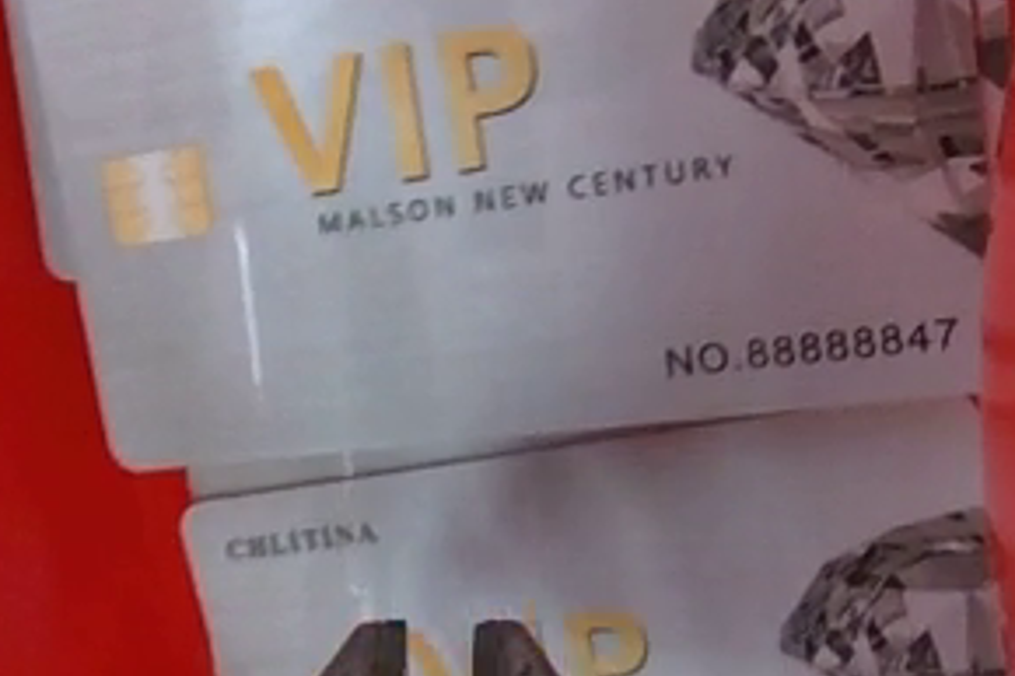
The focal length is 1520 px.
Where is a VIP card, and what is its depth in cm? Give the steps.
Position in the image: (516, 96)
Edges: (58, 175), (973, 49)
Size in pixels = sqrt((973 - 58)^2 + (175 - 49)^2) = 924 px
Physical size ≈ 8.8 cm
Distance = focal length * physical size / size in pixels = 1520 * 8.8 / 924 = 14.5 cm
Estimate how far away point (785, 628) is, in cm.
15.0
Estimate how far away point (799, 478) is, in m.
0.145
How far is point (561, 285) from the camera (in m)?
0.143
